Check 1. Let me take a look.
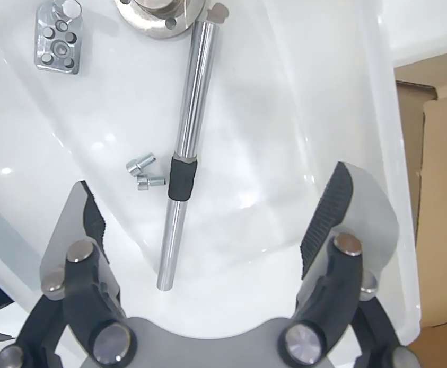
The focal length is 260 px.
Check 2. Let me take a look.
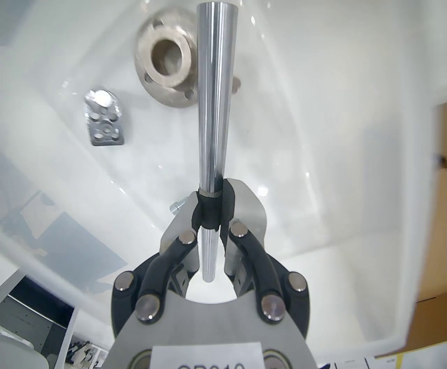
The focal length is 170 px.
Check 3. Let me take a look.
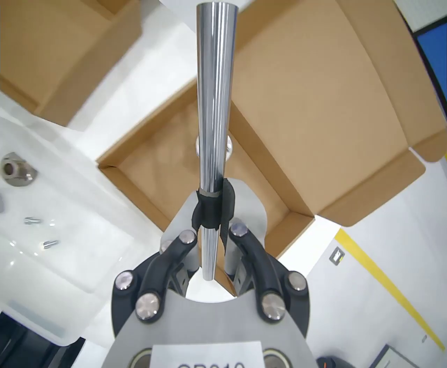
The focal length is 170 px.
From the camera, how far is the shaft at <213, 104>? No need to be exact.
8 cm
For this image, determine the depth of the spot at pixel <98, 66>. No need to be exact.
23 cm
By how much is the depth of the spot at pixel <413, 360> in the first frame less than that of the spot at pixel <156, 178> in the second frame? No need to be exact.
10 cm
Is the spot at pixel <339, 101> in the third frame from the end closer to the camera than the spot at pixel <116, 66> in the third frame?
yes
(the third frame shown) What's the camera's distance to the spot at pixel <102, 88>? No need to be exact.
27 cm
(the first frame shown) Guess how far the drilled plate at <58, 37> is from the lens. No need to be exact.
15 cm
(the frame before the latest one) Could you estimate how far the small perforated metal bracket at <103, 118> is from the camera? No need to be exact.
13 cm
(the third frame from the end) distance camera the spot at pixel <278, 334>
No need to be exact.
6 cm
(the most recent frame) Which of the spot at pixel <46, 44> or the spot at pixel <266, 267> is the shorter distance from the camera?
the spot at pixel <266, 267>
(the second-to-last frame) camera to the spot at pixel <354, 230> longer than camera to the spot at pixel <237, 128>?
yes
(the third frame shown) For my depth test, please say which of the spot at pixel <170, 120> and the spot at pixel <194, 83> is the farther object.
the spot at pixel <170, 120>
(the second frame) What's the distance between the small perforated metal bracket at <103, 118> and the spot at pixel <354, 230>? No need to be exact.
27 cm
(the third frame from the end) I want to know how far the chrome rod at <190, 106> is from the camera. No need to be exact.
18 cm
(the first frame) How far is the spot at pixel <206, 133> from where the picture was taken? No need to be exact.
19 cm
